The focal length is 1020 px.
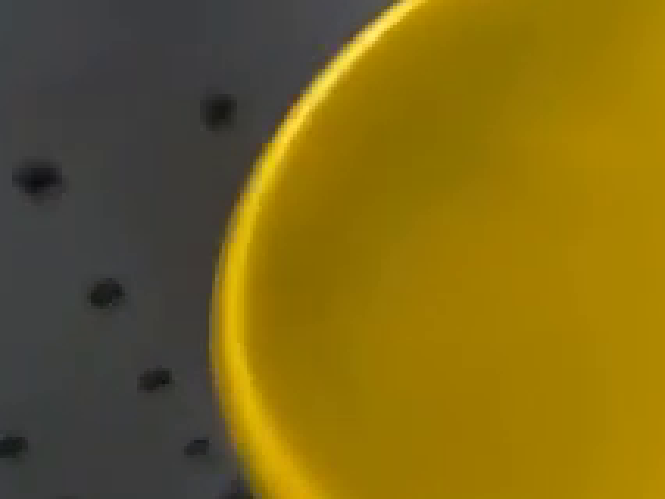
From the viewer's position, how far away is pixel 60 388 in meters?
0.21

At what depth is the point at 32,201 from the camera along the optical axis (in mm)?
185

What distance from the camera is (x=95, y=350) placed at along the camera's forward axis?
0.21 meters

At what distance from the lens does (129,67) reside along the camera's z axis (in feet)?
0.58

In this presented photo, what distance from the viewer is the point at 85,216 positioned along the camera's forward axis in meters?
0.19

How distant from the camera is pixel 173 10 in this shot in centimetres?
17.2

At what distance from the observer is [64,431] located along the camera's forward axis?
0.22 metres

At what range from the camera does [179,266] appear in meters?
0.20

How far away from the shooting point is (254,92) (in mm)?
182
